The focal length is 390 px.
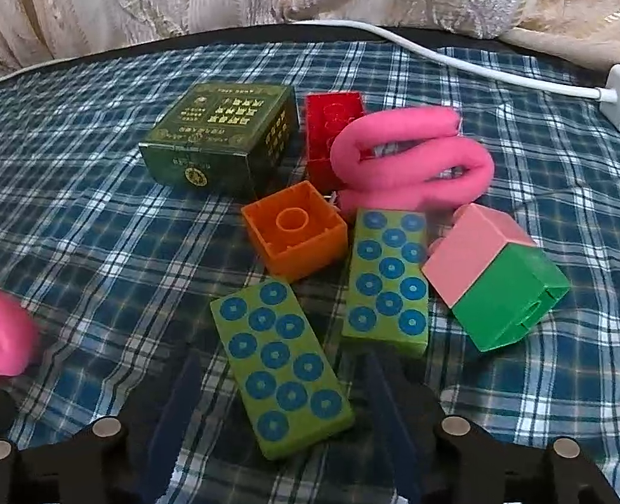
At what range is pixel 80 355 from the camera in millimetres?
142

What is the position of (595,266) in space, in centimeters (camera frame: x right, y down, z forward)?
(13.4, 0.7, 14.7)

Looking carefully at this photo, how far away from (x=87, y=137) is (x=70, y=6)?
0.260 m

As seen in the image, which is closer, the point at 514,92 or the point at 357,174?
the point at 357,174

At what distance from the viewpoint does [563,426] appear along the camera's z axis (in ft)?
0.353

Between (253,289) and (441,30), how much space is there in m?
0.300

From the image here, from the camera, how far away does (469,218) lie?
123 mm

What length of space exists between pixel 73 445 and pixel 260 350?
0.070 m

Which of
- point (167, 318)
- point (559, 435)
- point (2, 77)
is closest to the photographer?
point (559, 435)

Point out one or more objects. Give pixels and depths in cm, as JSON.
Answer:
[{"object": "green dotted block", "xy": [282, 374], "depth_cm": 11.9}]

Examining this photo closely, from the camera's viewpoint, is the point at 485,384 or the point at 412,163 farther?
the point at 412,163

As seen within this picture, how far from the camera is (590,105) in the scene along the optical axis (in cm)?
23.1

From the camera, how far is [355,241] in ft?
0.498

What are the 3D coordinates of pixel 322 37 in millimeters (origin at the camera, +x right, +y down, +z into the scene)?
(14, -197, 322)

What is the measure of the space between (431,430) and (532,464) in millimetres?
26

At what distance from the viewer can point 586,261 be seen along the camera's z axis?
0.150 metres

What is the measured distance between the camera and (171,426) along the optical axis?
0.267 ft

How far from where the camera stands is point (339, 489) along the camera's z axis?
10.6cm
